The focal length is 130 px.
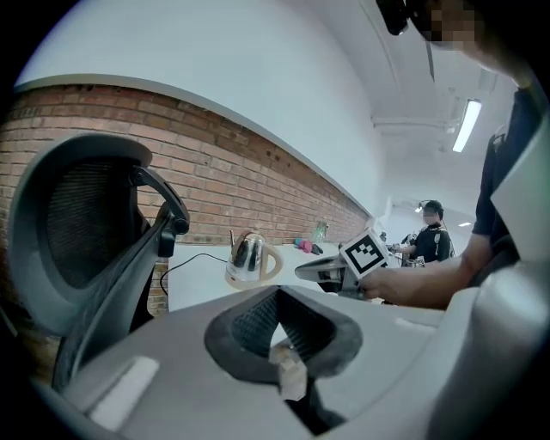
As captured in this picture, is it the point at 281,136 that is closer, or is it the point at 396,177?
the point at 281,136

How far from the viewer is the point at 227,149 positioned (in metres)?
0.622

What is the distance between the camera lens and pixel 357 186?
1.535 m

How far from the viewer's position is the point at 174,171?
494 millimetres

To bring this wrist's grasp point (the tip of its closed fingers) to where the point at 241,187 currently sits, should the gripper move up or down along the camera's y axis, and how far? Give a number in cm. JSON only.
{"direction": "up", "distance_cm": 24.1}

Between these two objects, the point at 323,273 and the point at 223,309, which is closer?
the point at 223,309

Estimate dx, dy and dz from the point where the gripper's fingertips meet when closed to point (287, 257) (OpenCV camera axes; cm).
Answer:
(5.4, 20.4, 74.8)

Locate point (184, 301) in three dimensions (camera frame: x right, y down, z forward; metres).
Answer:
(-0.277, 0.241, 0.295)

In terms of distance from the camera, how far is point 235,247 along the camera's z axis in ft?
1.469

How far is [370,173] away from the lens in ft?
6.057

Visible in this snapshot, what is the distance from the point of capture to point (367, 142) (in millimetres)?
1505

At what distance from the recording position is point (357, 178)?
1.474 metres

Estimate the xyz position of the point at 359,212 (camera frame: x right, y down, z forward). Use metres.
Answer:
(1.607, -0.135, 2.319)

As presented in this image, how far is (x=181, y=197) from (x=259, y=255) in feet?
1.569

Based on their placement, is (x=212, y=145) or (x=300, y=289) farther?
(x=212, y=145)

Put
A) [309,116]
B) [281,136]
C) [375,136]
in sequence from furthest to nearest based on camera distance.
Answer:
[375,136] → [309,116] → [281,136]

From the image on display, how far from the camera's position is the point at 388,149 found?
7.756 feet

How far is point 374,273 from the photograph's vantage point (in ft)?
0.679

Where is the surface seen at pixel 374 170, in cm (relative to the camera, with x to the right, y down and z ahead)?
(173.7, -88.8, 195.5)

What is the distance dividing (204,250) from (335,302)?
70.0 centimetres

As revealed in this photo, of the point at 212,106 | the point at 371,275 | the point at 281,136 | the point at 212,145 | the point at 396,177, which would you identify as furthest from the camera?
the point at 396,177

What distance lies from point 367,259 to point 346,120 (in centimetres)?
148.1

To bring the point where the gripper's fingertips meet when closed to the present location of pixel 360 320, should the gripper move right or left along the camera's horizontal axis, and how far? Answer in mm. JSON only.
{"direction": "right", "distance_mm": 35}

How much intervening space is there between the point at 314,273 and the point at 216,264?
466mm

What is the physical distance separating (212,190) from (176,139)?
12.16 inches

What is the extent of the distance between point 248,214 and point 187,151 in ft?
1.609

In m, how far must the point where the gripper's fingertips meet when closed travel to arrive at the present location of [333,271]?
0.170
